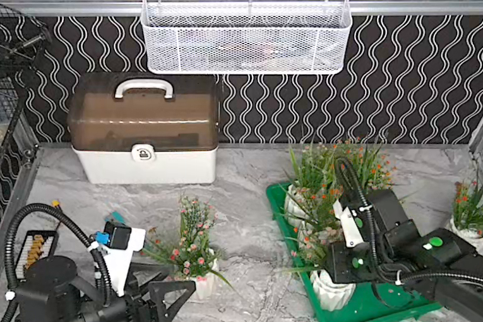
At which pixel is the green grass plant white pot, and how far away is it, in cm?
(314, 176), 101.2 cm
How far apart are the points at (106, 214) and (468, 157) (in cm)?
92.1
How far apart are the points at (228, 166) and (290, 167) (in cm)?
21.2
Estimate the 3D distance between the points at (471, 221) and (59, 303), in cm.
83.6
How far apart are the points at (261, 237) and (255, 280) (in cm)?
10.9
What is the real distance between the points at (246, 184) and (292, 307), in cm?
33.6
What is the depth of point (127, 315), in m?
0.621
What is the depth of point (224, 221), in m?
1.077
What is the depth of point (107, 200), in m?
1.115
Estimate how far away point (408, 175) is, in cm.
116.7
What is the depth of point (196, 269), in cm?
86.5
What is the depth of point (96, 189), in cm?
113.9
